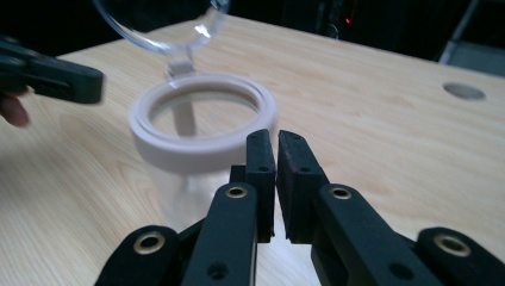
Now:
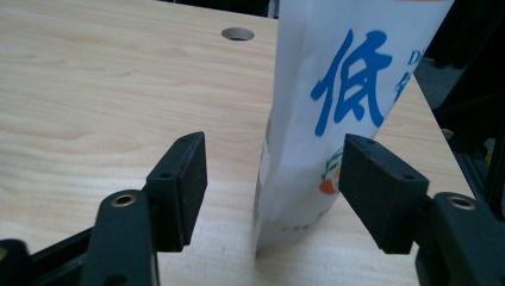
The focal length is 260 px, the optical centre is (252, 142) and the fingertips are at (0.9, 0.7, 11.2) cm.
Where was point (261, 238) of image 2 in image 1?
out of view
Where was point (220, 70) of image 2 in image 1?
[454, 129]
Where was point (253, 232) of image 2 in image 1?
out of view
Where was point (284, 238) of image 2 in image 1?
out of view
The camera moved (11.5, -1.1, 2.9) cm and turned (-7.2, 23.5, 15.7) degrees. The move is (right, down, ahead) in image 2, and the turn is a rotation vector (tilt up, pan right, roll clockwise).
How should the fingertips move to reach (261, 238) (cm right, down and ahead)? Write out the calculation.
In image 1: out of view, so can't triangulate
Depth: about 15.3 cm
Right of the camera = (x - centre x) * depth / focal length = (261 - 252) * 15.3 / 260 = 0.5 cm
Down from the camera = (y - centre y) * depth / focal length = (238 - 142) * 15.3 / 260 = 5.6 cm
From the fingertips = (right, down, depth) - fingertips = (0.5, 5.6, 15.3) - (0.9, 0.7, 11.2) = (-0.4, 4.9, 4.1) cm
Between the fingers? no
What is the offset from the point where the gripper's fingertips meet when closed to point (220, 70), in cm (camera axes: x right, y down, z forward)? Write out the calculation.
In image 1: (454, 129)
Lens distortion: small
With the camera's turn undone = (454, 129) rotated by (7.2, -23.5, -15.7) degrees = (309, 69)
Parallax in x = 309 - 220 = 89 px
Pixels from centre = 309 - 252 = 57 px
Depth = (focal length * move right - pixels from centre * move ahead) / parallax = (260 * 11.5 - 57 * 2.9) / 89 = (2990 - 165.3) / 89 = 2824.7 / 89 = 31.7 cm
Right of the camera = (x - centre x) * depth / focal length = (220 - 252) * 31.7 / 260 = -3.9 cm
Down from the camera = (y - centre y) * depth / focal length = (70 - 142) * 31.7 / 260 = -8.8 cm
From the fingertips = (right, down, depth) - fingertips = (-3.9, -8.8, 31.7) - (0.9, 0.7, 11.2) = (-4.8, -9.5, 20.5) cm
Between the fingers? no
